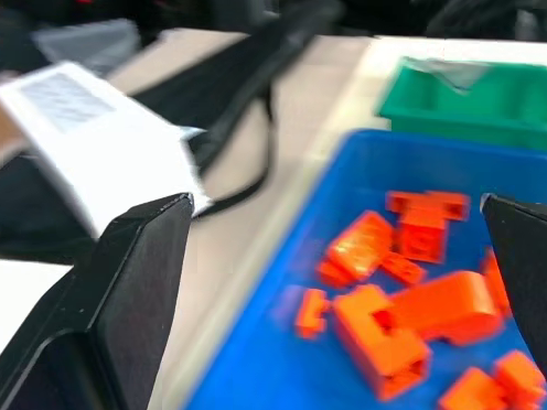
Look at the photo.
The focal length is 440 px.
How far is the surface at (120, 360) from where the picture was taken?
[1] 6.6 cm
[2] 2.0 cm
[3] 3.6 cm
1
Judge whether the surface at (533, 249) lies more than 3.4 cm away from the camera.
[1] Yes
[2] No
1
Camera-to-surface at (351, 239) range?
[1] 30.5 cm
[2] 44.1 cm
1
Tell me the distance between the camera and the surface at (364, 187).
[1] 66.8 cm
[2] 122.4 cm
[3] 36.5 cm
3
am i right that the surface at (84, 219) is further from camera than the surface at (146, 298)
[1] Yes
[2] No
1
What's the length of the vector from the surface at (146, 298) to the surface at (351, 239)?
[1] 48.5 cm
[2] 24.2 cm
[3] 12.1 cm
2
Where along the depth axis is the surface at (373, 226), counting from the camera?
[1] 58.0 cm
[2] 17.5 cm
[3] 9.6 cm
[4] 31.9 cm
4
